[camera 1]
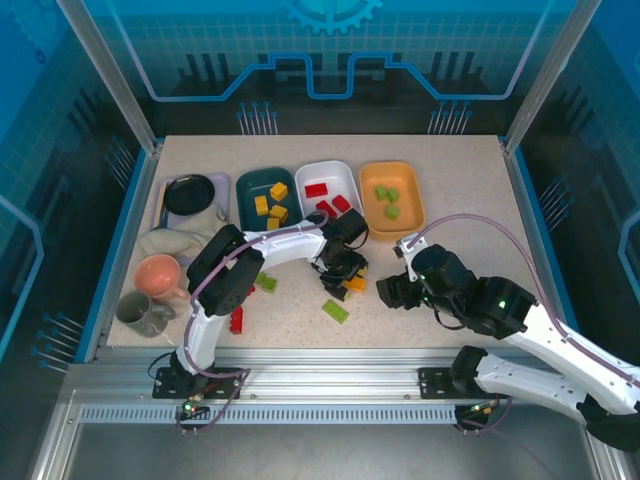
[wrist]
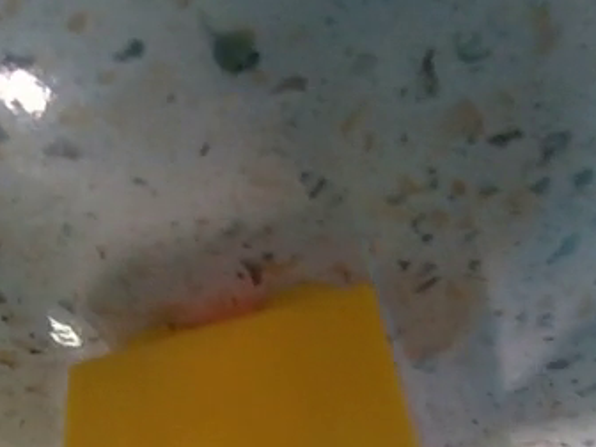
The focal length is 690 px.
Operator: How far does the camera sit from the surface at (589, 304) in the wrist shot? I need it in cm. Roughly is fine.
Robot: 8 centimetres
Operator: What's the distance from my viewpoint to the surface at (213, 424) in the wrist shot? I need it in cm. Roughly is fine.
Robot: 6 centimetres
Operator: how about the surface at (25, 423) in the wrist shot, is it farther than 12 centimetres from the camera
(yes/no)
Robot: No
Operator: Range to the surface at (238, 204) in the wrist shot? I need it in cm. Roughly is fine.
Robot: 6 centimetres
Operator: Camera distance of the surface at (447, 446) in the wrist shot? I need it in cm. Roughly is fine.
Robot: 10 centimetres
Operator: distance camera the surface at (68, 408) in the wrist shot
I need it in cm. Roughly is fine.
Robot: 7 centimetres
